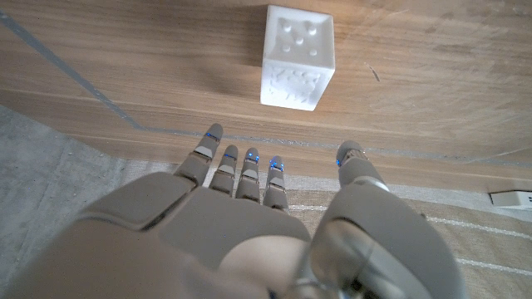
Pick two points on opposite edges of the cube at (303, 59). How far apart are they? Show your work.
True span: about 5.1 cm
Edges: (263, 54), (335, 63)
Span in the image = sqrt((335 - 263)^2 + (63 - 54)^2) = 73 px
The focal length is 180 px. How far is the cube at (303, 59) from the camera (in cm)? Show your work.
Depth = focal length * true span / span in the image = 180 * 5.1 / 73 = 12.6 cm
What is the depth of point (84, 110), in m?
0.317
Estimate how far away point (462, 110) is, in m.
0.249
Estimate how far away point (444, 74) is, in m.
0.196
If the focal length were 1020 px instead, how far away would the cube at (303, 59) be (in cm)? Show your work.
Depth = focal length * true span / span in the image = 1020 * 5.1 / 73 = 71.3 cm
